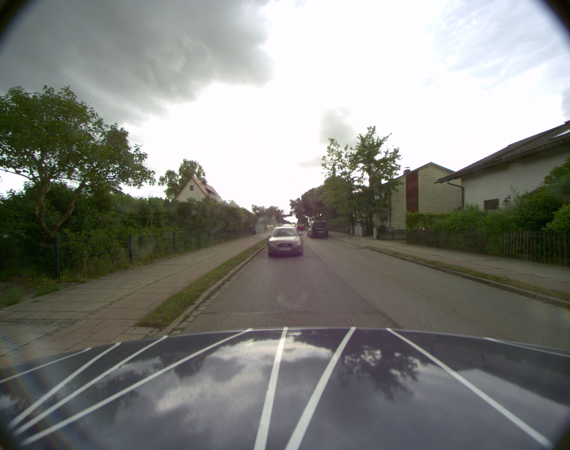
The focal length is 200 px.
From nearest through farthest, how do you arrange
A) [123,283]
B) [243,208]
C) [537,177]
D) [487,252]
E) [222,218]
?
[123,283], [487,252], [537,177], [222,218], [243,208]

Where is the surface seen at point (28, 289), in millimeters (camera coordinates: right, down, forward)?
(-6033, 1469, 4691)

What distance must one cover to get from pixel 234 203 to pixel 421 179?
22546mm

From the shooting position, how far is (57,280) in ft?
16.6

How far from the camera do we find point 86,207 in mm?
7358

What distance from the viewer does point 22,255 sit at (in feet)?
18.9

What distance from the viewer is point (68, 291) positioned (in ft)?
15.1

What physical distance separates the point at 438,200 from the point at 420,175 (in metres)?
3.75

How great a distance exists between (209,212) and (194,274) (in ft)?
30.4

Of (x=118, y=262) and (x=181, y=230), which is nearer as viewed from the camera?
(x=118, y=262)

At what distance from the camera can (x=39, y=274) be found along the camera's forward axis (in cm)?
552

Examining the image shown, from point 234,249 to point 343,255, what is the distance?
264 inches

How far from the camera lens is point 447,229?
32.9 feet

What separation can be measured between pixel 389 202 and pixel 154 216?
991 inches

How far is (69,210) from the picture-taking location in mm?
5554

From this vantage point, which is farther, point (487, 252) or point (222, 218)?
point (222, 218)

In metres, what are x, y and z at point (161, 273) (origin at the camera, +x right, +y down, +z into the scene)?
(-4.11, 1.50, 6.57)

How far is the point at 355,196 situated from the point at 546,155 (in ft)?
62.2

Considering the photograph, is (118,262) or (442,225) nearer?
(118,262)

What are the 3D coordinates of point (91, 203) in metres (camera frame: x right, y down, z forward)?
(-7.23, -0.88, 7.43)

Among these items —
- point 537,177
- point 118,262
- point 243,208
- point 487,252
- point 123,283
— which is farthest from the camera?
point 243,208

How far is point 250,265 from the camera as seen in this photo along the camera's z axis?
8.44 meters

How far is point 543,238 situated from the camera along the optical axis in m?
6.24
